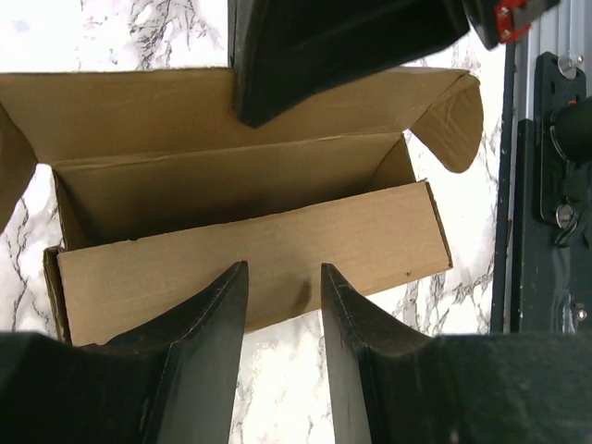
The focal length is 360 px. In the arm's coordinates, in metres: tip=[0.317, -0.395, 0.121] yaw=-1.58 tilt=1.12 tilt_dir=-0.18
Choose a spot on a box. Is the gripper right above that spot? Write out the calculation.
Box: pixel (151, 156)
Spot straight below the gripper: (276, 273)
Error right in the picture ~ -0.055 m
Error up in the picture ~ 0.045 m
Picture right, in the arm's axes = (cos(yaw), sin(yaw)) = (cos(-1.58), sin(-1.58)) = (-0.009, -1.000)
Picture up, in the arm's axes = (-sin(yaw), cos(yaw)) = (1.000, -0.009)
Move = error right * picture right + error up * picture up = -0.055 * (-0.009, -1.000) + 0.045 * (1.000, -0.009) = (0.045, 0.055) m
Goal = tip + move = (0.317, -0.395) + (0.045, 0.055) = (0.362, -0.340) m
Distance to move = sqrt(0.045**2 + 0.055**2) = 0.071 m
Lined up (within 0.02 m)? 0.071 >= 0.02, so no
